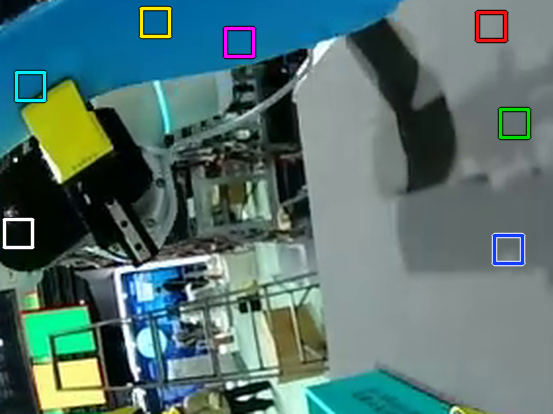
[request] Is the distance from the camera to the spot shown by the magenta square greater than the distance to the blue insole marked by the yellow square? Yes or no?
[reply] Yes.
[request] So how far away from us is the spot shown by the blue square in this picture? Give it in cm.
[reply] Roughly 36.7 cm.
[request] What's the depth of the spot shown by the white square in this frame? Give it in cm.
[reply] Roughly 21.4 cm.
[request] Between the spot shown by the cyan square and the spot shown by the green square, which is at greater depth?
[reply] The spot shown by the green square.
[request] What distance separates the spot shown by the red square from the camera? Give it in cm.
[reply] Roughly 35.7 cm.
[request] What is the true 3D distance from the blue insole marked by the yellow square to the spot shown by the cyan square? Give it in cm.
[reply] Roughly 4.7 cm.
